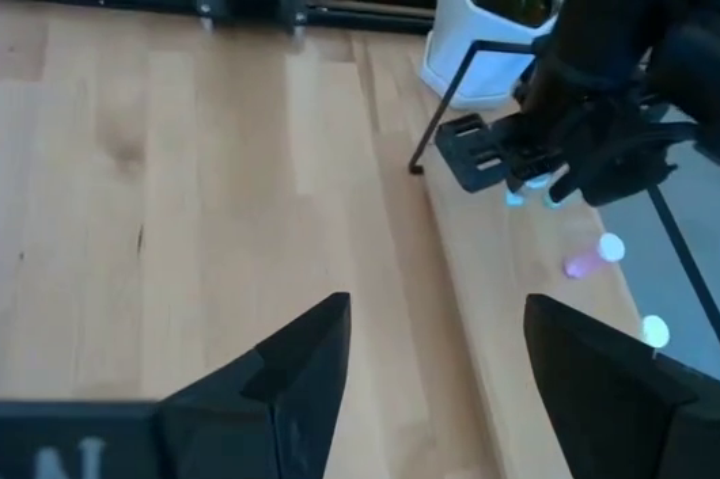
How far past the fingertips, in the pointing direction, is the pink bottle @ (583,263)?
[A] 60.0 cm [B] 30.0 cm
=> [B] 30.0 cm
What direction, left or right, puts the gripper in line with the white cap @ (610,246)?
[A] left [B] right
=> [B] right
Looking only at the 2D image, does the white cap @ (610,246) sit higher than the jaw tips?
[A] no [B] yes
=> [B] yes
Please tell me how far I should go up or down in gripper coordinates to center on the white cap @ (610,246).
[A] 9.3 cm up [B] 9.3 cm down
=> [B] 9.3 cm down
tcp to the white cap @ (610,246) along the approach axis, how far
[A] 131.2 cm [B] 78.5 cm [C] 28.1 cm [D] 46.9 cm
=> [C] 28.1 cm
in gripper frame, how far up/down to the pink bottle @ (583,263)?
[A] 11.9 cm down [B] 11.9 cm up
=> [A] 11.9 cm down
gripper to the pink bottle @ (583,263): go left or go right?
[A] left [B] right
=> [B] right
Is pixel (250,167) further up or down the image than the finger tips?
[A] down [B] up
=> [B] up
